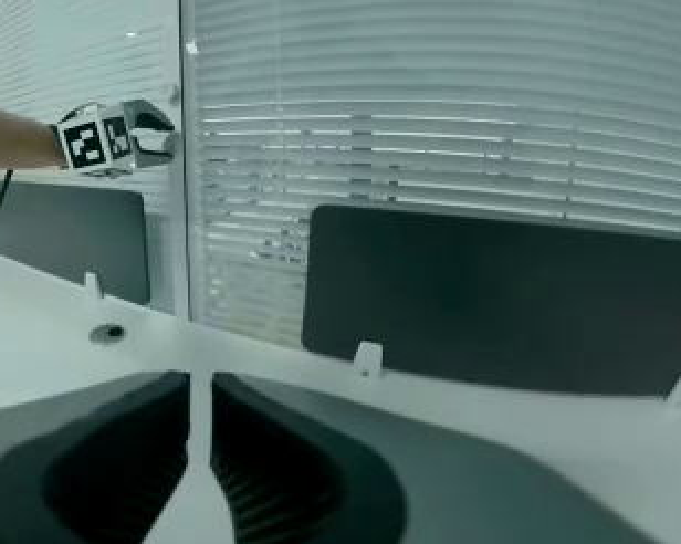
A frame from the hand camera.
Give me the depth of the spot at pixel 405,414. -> Seen from the camera, the spot at pixel 405,414 lies at a depth of 0.465 m.
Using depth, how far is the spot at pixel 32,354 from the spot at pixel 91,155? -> Measured point to point, the spot at pixel 32,354 and the spot at pixel 91,155 are 0.377 m apart.
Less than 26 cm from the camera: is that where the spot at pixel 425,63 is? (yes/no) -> No.
